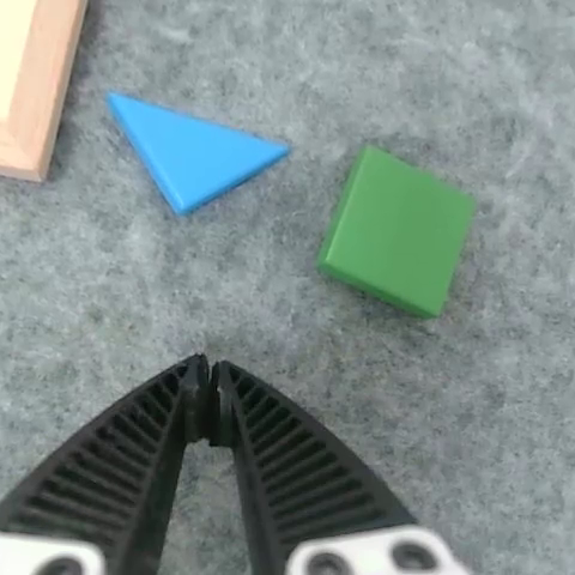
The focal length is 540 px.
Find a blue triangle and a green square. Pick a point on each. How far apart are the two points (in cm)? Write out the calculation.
Blue triangle: pixel (195, 158), depth ~ 13.6 cm
Green square: pixel (398, 230), depth ~ 14.3 cm
Gap in the image plane ~ 5.6 cm
Depth gap = 14.3 - 13.6 = 0.7 cm
Straight-line distance = sqrt(gap in the image plane**2 + depth gap**2) = sqrt(5.6**2 + 0.7**2) = 5.6 cm
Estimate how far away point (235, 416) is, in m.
0.108
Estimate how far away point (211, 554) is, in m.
0.133
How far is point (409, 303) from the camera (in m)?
0.143
